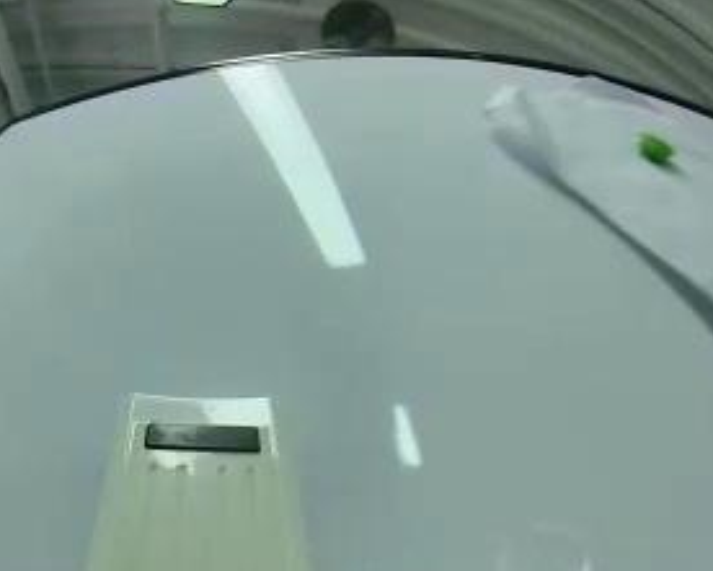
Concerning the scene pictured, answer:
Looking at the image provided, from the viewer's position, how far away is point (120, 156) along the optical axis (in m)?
0.300

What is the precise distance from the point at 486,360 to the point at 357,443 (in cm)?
6.1

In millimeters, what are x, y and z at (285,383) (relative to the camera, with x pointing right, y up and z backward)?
(-26, -37, -147)

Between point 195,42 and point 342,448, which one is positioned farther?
point 195,42

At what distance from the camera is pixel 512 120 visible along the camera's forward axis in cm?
26.6

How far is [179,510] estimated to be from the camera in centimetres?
7.5

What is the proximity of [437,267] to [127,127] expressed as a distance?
0.330 metres

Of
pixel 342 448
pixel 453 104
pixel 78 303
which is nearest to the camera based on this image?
pixel 342 448

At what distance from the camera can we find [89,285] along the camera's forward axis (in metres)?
0.189

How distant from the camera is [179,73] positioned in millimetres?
447

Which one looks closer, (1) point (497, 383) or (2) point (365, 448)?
(2) point (365, 448)

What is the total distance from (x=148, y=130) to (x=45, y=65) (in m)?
1.837

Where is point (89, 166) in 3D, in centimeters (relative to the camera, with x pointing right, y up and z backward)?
(-22.3, 12.0, -29.8)

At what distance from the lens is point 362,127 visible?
0.292 m

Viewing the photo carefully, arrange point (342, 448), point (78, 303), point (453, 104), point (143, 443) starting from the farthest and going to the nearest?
point (453, 104), point (78, 303), point (342, 448), point (143, 443)

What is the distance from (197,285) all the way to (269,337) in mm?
52

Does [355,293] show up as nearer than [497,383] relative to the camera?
No

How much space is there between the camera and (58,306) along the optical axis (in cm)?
17.8

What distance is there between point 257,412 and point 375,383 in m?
0.057

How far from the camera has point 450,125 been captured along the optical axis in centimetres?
29.4

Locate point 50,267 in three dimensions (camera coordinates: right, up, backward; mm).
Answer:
(-191, 23, -203)

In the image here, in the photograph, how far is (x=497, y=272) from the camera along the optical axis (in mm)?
190

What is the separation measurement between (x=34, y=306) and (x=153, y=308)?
0.291 feet
